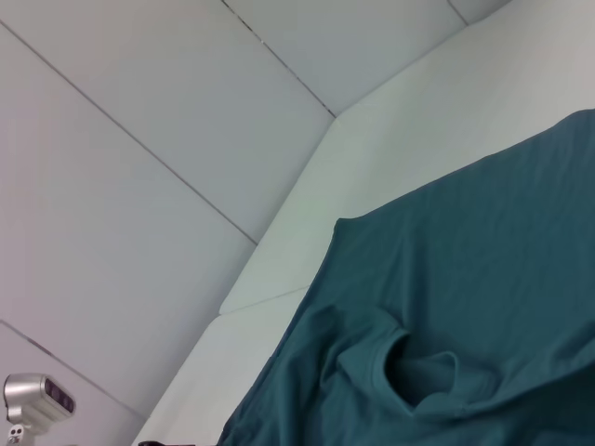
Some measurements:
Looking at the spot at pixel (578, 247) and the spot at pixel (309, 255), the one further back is the spot at pixel (309, 255).
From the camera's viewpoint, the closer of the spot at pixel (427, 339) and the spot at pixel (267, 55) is the spot at pixel (427, 339).
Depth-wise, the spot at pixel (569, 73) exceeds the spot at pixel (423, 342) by sixteen centimetres.
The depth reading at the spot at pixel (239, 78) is one hundred twenty-three centimetres.
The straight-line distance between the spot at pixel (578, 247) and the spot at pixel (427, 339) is fourteen centimetres.
